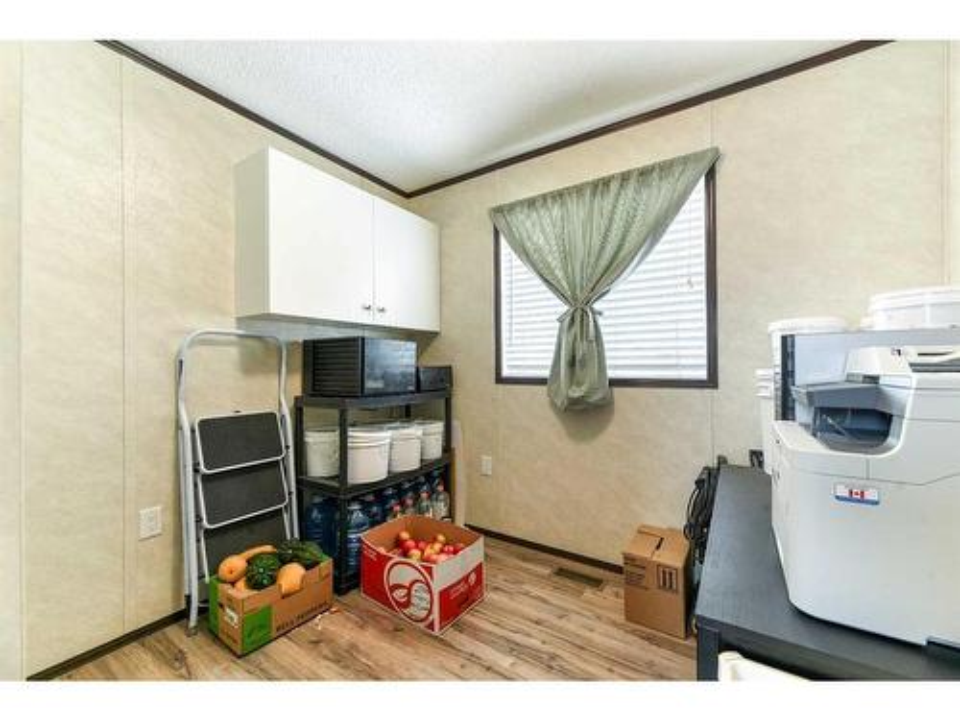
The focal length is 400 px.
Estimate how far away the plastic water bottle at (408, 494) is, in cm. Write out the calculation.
Edge pixels: (407, 481), (408, 512)
Physical size ≈ 18.1 cm
Size in pixels = √((408 − 407)² + (512 − 481)²) = 31 px
Distance from the camera = focal length × physical size / size in pixels = 400 × 18.1 / 31 = 233.5 cm
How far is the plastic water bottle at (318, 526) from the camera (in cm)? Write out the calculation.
Edge pixels: (328, 498), (327, 555)
Physical size ≈ 29.3 cm
Size in pixels = √((328 − 327)² + (555 − 498)²) = 57 px
Distance from the camera = focal length × physical size / size in pixels = 400 × 29.3 / 57 = 205.6 cm
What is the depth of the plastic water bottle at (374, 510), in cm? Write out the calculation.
Edge pixels: (369, 493), (376, 526)
Physical size ≈ 17.5 cm
Size in pixels = √((376 − 369)² + (526 − 493)²) = 34 px
Distance from the camera = focal length × physical size / size in pixels = 400 × 17.5 / 34 = 205.9 cm
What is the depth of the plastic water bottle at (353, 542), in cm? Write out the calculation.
Edge pixels: (359, 500), (356, 573)
Physical size ≈ 37.1 cm
Size in pixels = √((359 − 356)² + (573 − 500)²) = 73 px
Distance from the camera = focal length × physical size / size in pixels = 400 × 37.1 / 73 = 203.3 cm
